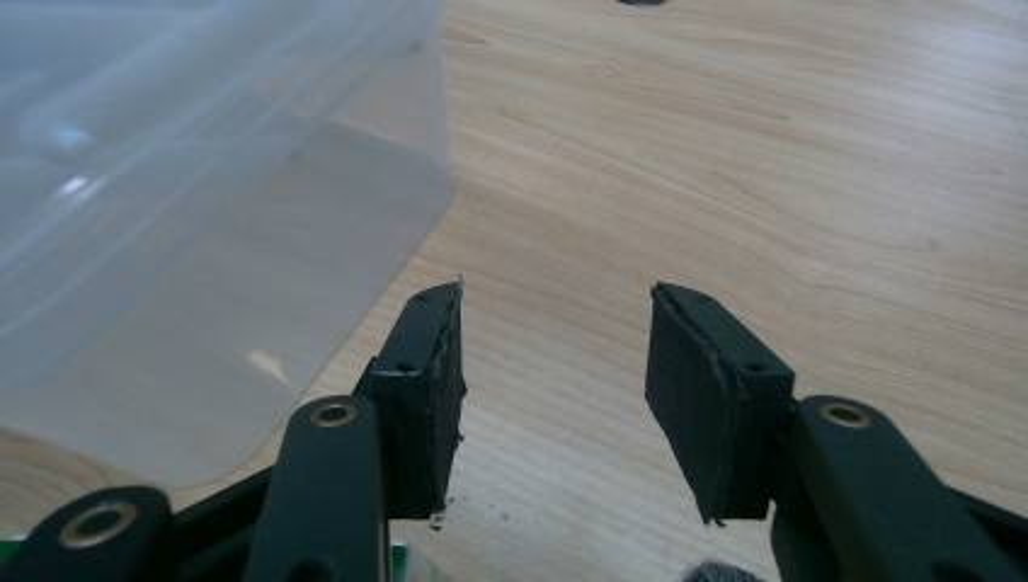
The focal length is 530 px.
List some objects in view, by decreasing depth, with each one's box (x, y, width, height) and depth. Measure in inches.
- clear plastic container: [0, 0, 451, 485]; 4.6 in
- black object: [0, 284, 466, 298]; 2.9 in
- black object: [647, 284, 381, 298]; 2.6 in

